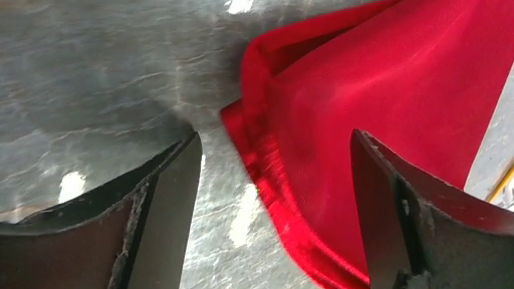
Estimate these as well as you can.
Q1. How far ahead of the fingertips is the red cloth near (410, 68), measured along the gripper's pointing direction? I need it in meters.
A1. About 0.057 meters along the axis.

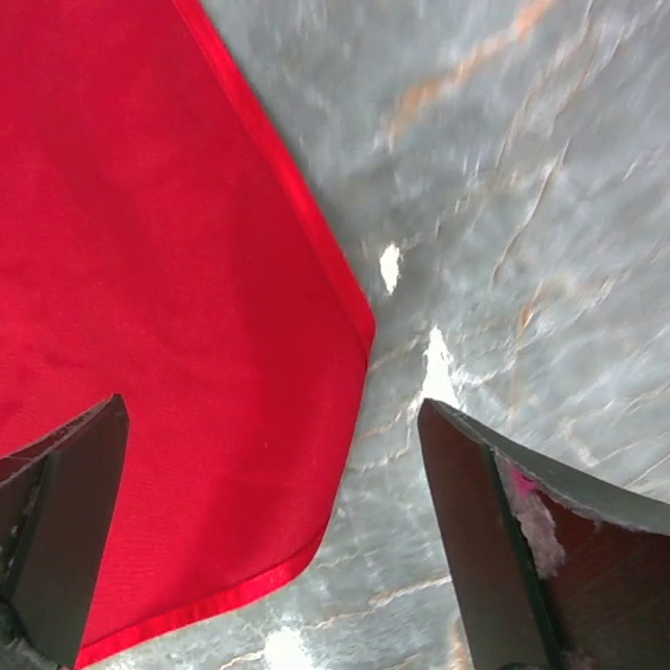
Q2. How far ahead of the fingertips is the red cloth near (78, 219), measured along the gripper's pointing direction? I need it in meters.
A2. About 0.093 meters along the axis.

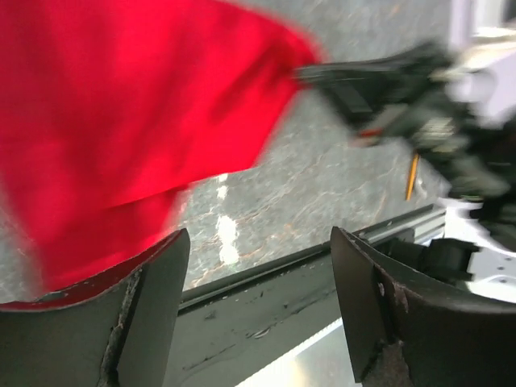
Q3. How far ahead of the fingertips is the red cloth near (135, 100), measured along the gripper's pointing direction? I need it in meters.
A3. About 0.146 meters along the axis.

